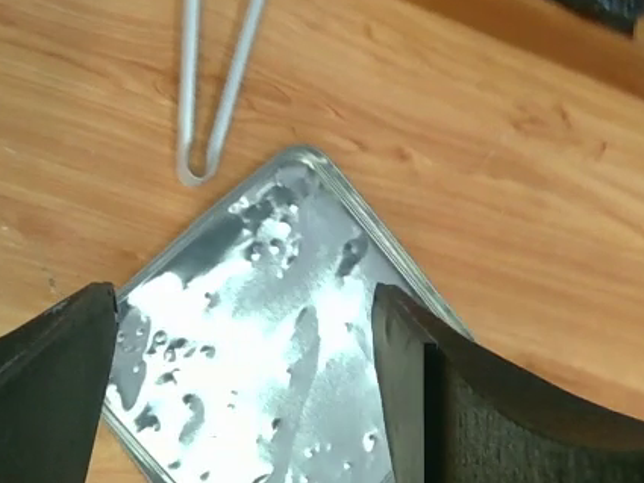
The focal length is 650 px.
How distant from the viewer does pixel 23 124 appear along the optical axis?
1.065 feet

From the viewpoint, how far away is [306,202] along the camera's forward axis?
38.3cm

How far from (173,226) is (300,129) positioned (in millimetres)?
99

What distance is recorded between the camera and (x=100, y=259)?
13.05 inches

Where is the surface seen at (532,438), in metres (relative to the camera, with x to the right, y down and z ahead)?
(0.020, 0.019, 0.066)

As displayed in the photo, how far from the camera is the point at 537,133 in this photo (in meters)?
0.47

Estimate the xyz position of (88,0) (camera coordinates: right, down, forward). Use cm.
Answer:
(-13.0, -13.4, 34.8)

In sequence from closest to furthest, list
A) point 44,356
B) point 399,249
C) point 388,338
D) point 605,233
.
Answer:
point 44,356
point 388,338
point 399,249
point 605,233

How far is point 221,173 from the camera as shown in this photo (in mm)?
366

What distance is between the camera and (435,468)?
9.5cm

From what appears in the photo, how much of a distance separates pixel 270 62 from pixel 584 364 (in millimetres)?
286

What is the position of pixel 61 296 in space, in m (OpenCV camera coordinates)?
(-0.132, 0.028, 0.321)

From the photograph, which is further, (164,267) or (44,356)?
(164,267)

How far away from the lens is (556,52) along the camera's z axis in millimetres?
468

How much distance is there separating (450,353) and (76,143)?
28.4cm

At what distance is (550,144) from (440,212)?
110 mm

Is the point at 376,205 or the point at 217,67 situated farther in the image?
the point at 376,205

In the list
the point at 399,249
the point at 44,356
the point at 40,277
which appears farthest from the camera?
the point at 399,249

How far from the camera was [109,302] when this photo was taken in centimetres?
14.3

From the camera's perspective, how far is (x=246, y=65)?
38.1 centimetres

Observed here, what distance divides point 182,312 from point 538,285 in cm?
24.0

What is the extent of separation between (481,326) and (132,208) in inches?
8.96

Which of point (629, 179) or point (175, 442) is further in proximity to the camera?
point (629, 179)
